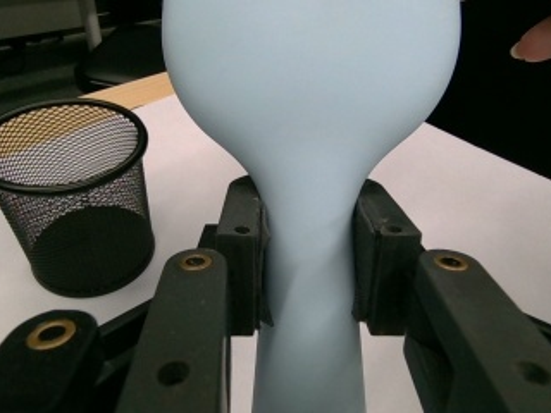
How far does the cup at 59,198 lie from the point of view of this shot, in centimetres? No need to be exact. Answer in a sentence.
The distance between the lens and the cup at 59,198 is 19 centimetres.
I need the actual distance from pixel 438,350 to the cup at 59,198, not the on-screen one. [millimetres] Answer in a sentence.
The 3D distance between pixel 438,350 and the cup at 59,198 comes to 183 millimetres.
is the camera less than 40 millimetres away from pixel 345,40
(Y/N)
N
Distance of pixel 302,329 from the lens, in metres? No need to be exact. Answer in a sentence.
The z-distance from the camera to pixel 302,329 is 0.08 metres.
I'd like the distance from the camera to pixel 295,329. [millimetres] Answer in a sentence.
The estimated depth of pixel 295,329 from the camera is 85 millimetres.
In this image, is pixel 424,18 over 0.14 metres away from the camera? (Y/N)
N
